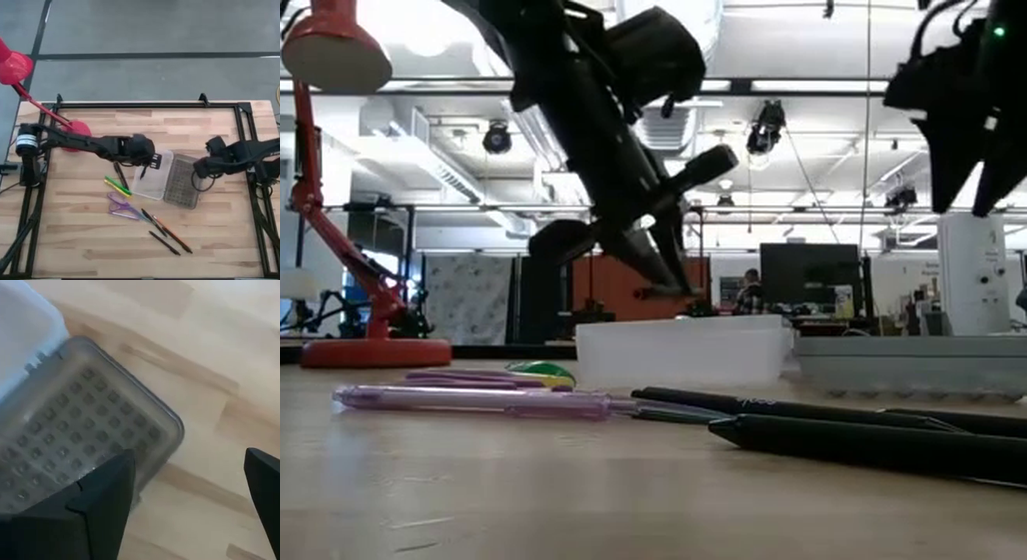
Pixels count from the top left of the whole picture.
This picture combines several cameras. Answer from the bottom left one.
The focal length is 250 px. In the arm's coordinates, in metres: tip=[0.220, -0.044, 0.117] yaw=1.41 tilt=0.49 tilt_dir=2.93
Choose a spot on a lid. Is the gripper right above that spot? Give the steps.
Lid: pixel (57, 447)
Where the gripper would land: (180, 457)
Offset right in the image ≈ -0.114 m
Offset up in the image ≈ 0.009 m
Image right, in the arm's axes = (cos(yaw), sin(yaw)) = (cos(1.41), sin(1.41)) = (0.160, 0.987)
Image up, in the arm's axes = (-sin(yaw), cos(yaw)) = (-0.987, 0.160)
Move = offset right × image right + offset up × image up = -0.114 × (0.160, 0.987) + 0.009 × (-0.987, 0.160) = (-0.027, -0.111) m
New position = tip + move = (0.220, -0.044) + (-0.027, -0.111) = (0.193, -0.155) m
Length of the move = √((-0.027)² + (-0.111)²) = 0.114 m
Lined up (within 0.02 m)? 0.114 ≥ 0.02, so no
